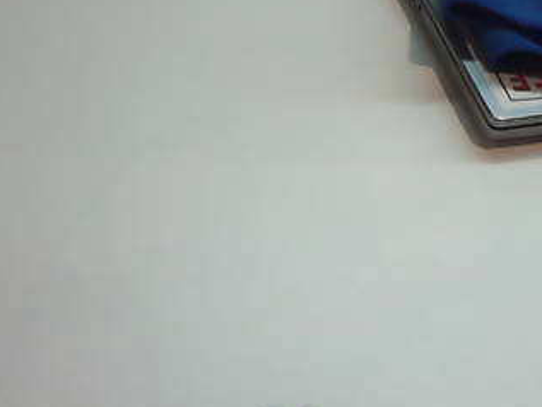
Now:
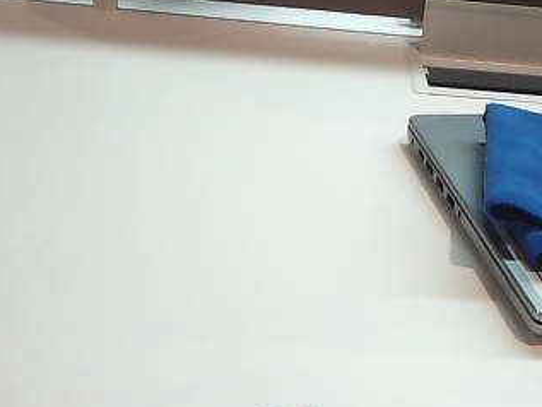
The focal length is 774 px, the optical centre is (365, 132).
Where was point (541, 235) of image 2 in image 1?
[502, 34]
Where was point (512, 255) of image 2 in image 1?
[471, 55]
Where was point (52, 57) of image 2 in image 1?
out of view
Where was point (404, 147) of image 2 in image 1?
out of view
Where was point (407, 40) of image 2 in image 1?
out of view
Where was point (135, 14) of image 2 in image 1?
out of view
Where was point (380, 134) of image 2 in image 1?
out of view
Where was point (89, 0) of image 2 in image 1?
out of view
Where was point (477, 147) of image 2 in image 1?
out of view
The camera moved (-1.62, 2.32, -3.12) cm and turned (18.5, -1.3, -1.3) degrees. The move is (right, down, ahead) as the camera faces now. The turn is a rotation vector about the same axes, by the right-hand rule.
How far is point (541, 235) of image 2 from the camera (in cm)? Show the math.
Same point in image 1: (502, 34)
Lens distortion: small
Corrected for the turn = (502, 34) rotated by (-18.5, 1.3, 1.3) degrees = (521, 290)
Disparity in y = 290 - 235 = 55 px
Pixels from centre = 290 - 132 = 158 px
Depth = (focal length · move down - pixels from centre · move ahead) / disparity = (774 · 2.32 - 158 · (-3.12)) / 55 = (1795.68 - (-492.96)) / 55 = 2288.64 / 55 = 41.6 cm
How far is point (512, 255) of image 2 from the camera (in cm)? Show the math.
Same point in image 1: (471, 55)
Lens distortion: small
Corrected for the turn = (471, 55) rotated by (-18.5, 1.3, 1.3) degrees = (490, 311)
Disparity in y = 311 - 255 = 56 px
Pixels from centre = 311 - 132 = 179 px
Depth = (focal length · move down - pixels from centre · move ahead) / disparity = (774 · 2.32 - 179 · (-3.12)) / 56 = (1795.68 - (-558.48)) / 56 = 2354.16 / 56 = 42.0 cm
